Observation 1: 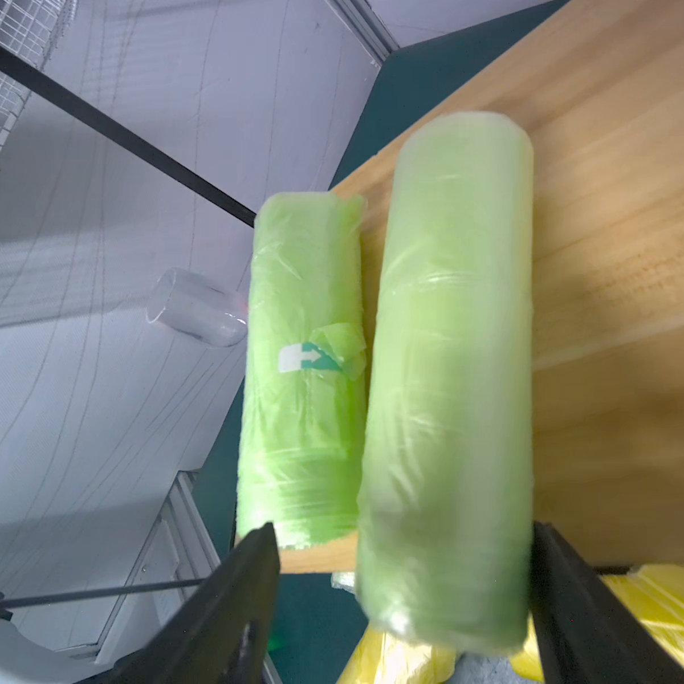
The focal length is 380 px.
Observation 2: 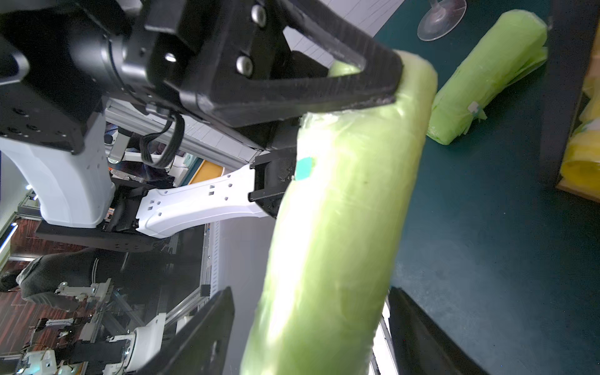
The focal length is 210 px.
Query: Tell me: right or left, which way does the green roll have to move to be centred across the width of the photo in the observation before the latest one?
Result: Left
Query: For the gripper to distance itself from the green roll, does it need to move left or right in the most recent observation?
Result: Left
